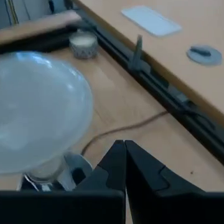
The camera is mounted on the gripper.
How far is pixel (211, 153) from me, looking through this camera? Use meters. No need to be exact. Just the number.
0.29
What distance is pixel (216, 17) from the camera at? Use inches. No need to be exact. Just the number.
23
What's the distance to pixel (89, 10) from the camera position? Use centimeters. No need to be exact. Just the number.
65
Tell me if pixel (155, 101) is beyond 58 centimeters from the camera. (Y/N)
N.
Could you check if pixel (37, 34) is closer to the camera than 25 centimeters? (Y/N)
N.
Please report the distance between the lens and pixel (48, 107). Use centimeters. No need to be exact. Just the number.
13
